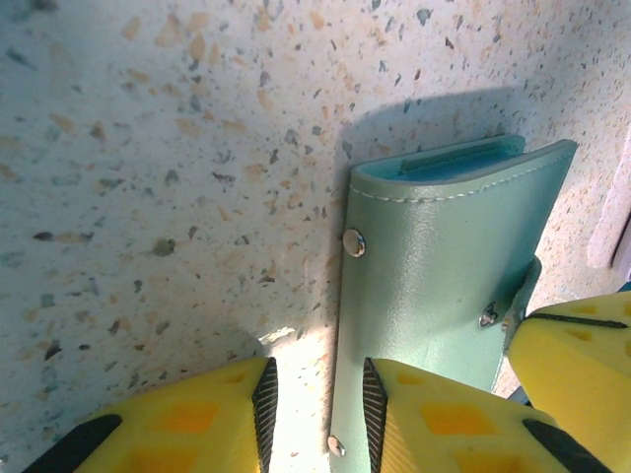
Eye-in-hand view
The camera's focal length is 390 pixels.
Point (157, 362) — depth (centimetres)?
7.3 cm.

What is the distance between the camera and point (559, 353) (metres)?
0.095 m.

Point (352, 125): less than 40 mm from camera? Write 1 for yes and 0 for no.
0

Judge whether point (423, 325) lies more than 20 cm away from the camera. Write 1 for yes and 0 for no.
0

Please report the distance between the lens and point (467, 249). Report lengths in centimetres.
9.5 cm.

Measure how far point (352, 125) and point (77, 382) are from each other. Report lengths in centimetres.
7.0 cm.

